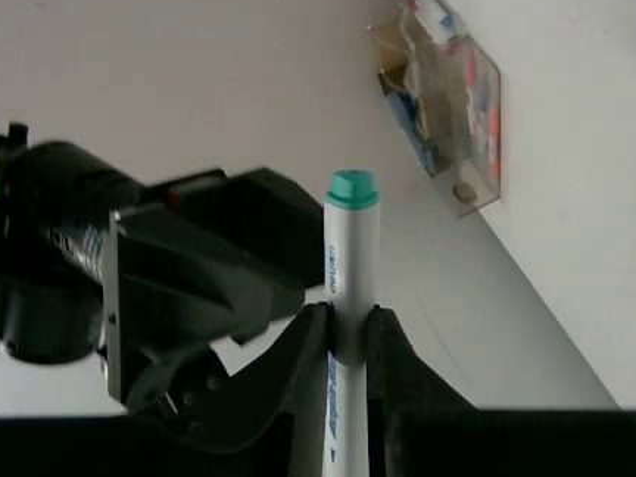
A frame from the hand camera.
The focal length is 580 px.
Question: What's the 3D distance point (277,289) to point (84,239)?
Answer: Straight line: 12.7 centimetres.

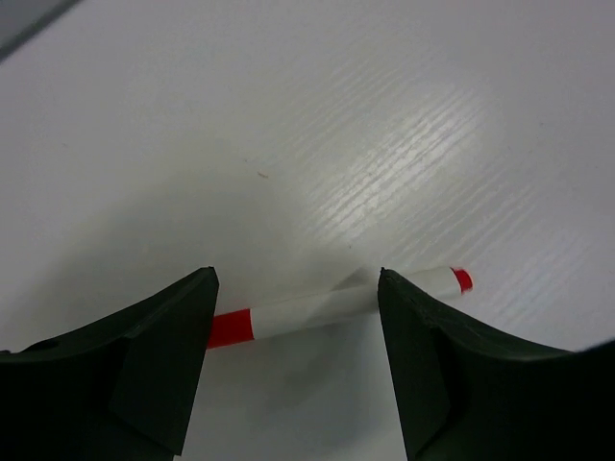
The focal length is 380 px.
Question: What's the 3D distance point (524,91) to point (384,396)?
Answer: Straight line: 14.5 centimetres.

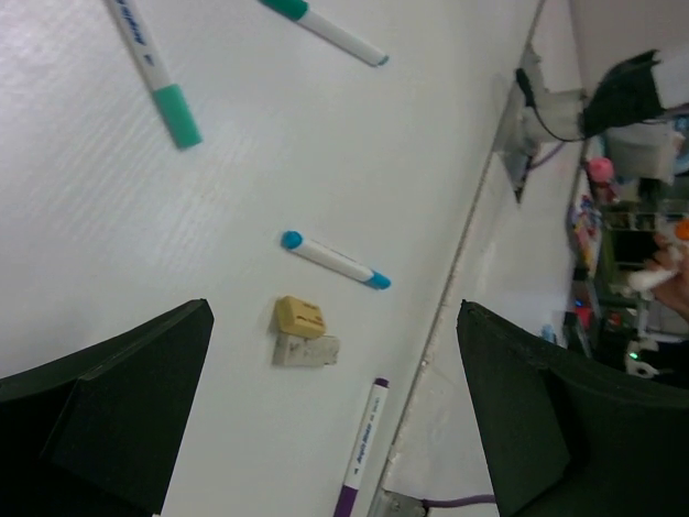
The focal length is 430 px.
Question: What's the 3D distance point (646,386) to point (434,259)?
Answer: Straight line: 37.6 centimetres.

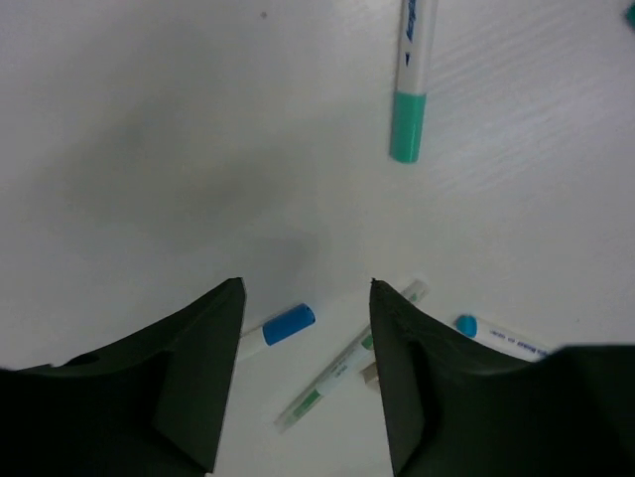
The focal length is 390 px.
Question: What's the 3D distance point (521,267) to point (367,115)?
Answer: Straight line: 12.5 centimetres.

